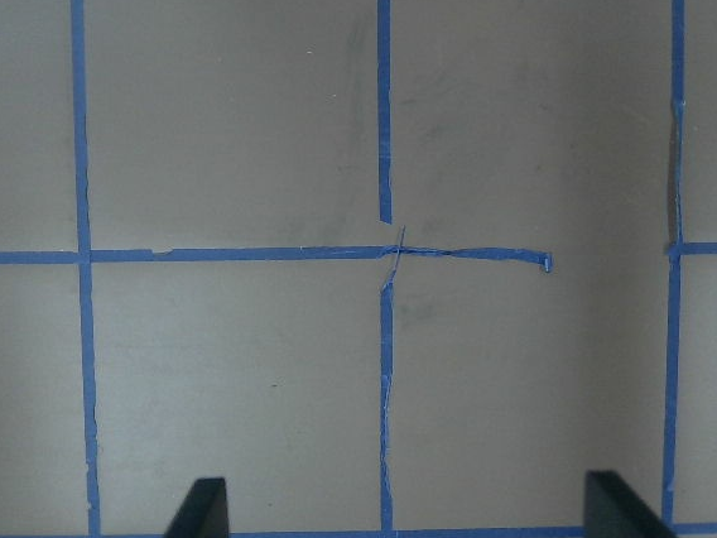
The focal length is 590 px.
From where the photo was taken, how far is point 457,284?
0.482 m

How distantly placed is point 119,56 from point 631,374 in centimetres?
49.2

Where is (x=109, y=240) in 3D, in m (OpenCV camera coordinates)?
(-0.203, -0.023, 0.477)

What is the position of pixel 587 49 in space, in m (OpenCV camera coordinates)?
(0.184, -0.176, 0.473)

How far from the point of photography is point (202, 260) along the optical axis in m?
0.478

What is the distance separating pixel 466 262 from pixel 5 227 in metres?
0.376

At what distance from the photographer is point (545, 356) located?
1.595 feet

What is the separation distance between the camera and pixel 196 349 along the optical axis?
1.582 ft

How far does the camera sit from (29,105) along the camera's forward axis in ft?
1.543

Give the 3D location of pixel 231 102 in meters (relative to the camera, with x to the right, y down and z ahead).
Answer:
(-0.102, -0.133, 0.472)

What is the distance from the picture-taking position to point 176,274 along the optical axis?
0.479m

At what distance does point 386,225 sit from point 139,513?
1.043 feet

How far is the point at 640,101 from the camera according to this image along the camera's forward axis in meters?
0.476

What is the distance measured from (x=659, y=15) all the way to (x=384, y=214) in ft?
0.893

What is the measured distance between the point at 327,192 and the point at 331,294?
83 millimetres

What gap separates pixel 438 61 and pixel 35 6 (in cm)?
32.3

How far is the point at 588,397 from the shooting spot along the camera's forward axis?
1.602ft

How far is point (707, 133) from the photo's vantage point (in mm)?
478
